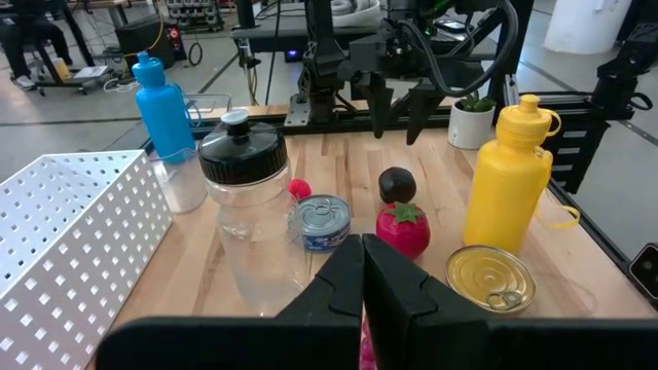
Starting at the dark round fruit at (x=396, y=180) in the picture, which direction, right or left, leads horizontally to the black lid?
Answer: left
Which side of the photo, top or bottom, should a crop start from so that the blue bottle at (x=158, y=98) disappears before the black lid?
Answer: top
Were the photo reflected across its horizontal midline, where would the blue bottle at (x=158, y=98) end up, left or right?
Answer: left
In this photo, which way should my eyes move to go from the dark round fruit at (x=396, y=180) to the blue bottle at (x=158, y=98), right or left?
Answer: left
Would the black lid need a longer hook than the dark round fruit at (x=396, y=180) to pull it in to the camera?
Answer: no
